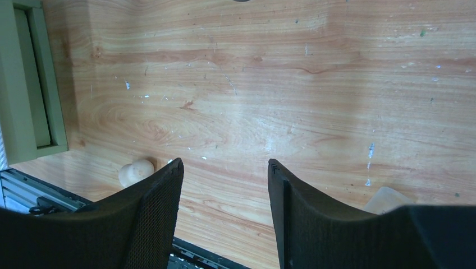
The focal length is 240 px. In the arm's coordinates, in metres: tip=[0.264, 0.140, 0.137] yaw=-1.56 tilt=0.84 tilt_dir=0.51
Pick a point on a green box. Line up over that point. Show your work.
Green box: pixel (22, 84)
Where the gripper would land: (285, 135)
Offset right in the image ≈ -0.362 m
Offset up in the image ≈ 0.058 m
Image right, in the arm's axes = (cos(yaw), sin(yaw)) = (cos(-1.56), sin(-1.56)) = (0.011, -1.000)
Image up, in the arm's axes = (-sin(yaw), cos(yaw)) = (1.000, 0.011)
Move = offset right · image right + offset up · image up = -0.362 · (0.011, -1.000) + 0.058 · (1.000, 0.011) = (0.054, 0.363) m
Goal = tip + move = (0.264, 0.140) + (0.054, 0.363) = (0.318, 0.503) m
Length of the move = √(0.054² + 0.363²) = 0.367 m
Lined up already (within 0.02 m)? 0.367 ≥ 0.02, so no
